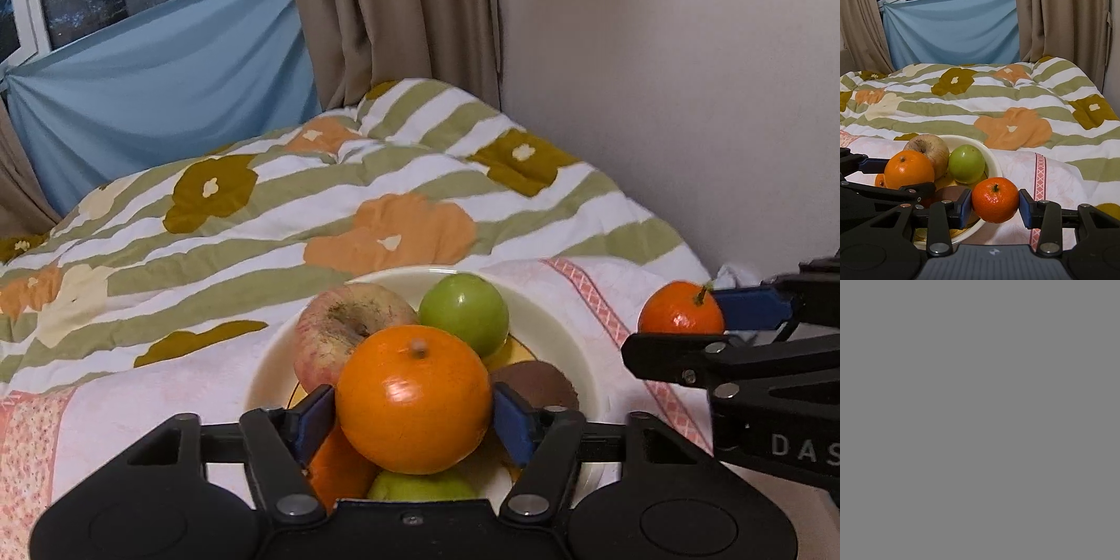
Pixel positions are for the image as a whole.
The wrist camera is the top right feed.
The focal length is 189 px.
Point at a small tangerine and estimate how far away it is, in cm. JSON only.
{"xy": [995, 202], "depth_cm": 12.1}
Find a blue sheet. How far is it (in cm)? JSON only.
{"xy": [953, 31], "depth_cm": 124.5}
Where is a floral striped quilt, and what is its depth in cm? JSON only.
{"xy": [966, 107], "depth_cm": 78.6}
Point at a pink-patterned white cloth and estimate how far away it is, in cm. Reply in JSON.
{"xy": [1041, 175], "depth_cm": 28.0}
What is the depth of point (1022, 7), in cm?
91.1
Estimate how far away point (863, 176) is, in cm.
30.1
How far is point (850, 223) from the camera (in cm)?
8.4
